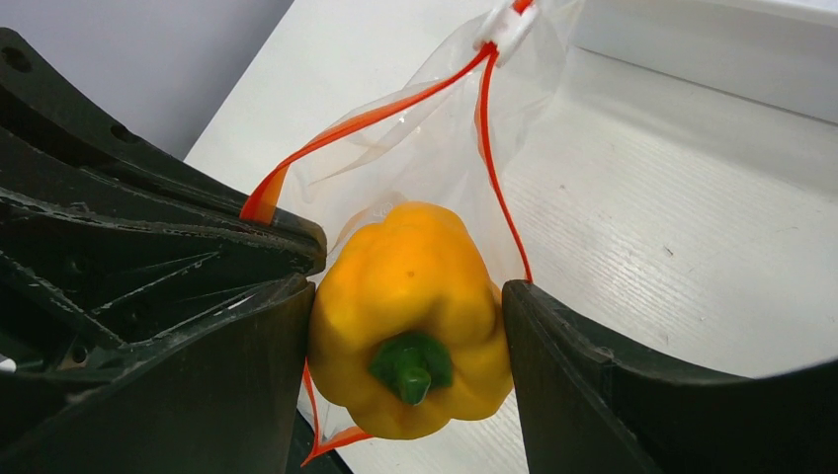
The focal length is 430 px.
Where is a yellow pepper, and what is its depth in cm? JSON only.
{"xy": [408, 353], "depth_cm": 12.2}
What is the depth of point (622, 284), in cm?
31.2
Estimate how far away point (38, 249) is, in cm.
12.8
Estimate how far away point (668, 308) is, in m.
0.296
